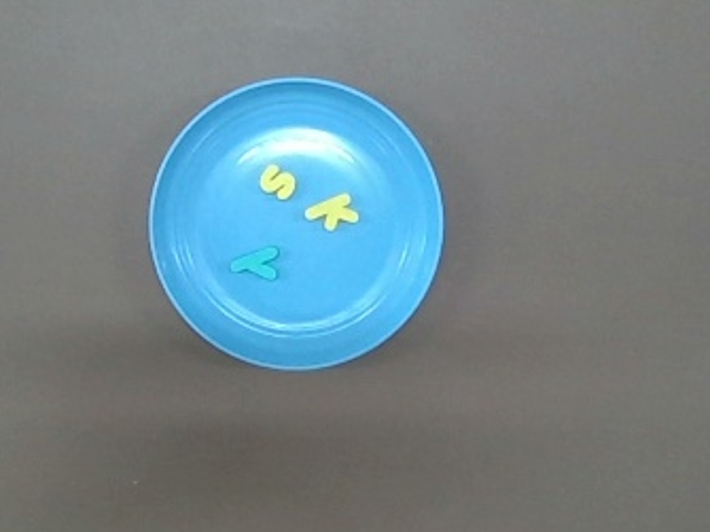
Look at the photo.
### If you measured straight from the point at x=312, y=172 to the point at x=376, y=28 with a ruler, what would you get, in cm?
approx. 10.8 cm

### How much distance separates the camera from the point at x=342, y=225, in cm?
approx. 57.1 cm

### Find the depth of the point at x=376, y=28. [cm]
approx. 56.3 cm

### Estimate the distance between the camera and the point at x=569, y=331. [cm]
approx. 60.5 cm

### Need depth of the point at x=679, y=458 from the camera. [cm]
approx. 62.6 cm

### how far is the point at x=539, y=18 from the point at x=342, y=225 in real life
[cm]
approx. 19.7 cm

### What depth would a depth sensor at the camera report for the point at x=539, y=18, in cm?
approx. 57.2 cm

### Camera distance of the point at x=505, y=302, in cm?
approx. 59.7 cm

